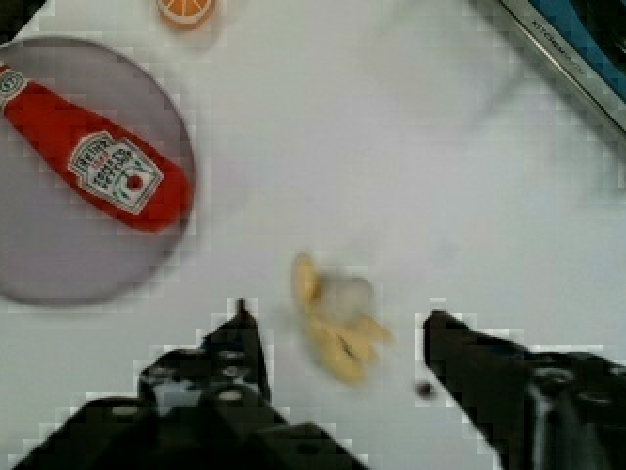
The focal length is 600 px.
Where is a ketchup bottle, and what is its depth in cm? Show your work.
Pixel: (108, 163)
Opposite edges: (57, 173), (96, 115)
Size in the image = sqrt((96 - 57)^2 + (173 - 115)^2) = 70 px
Real size: about 6.4 cm
Depth = focal length * real size / size in the image = 600 * 6.4 / 70 = 54.9 cm
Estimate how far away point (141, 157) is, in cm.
54.7
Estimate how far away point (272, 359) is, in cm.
58.3
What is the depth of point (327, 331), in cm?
58.4
